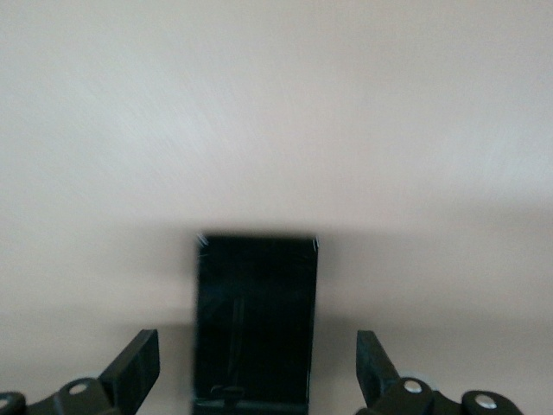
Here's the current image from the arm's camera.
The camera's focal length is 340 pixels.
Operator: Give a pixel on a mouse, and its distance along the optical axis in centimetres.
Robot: Mouse not visible.
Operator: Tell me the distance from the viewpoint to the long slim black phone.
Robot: 18.0 cm.
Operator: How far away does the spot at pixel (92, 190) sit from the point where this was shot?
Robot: 19.0 cm.
